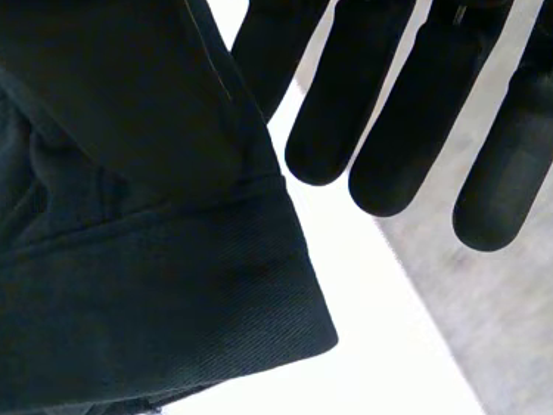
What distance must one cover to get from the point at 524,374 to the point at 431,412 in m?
0.13

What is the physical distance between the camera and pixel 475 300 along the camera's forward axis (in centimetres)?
67.7

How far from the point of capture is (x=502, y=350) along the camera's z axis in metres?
0.66

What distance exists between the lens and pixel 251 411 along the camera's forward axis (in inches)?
17.11

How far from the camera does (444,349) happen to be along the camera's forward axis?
696mm

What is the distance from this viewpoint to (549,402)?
2.075 feet

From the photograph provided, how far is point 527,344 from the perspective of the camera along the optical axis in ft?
2.11

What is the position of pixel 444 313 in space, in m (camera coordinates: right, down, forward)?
(0.207, 0.131, 0.701)

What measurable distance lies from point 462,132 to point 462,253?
5.62 inches

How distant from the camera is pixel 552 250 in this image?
2.033ft

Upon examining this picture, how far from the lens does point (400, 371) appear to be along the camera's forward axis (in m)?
0.60

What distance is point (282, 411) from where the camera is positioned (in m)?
0.46

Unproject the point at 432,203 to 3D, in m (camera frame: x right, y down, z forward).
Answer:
(0.190, -0.005, 0.700)

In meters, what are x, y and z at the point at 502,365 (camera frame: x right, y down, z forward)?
(0.266, 0.186, 0.663)
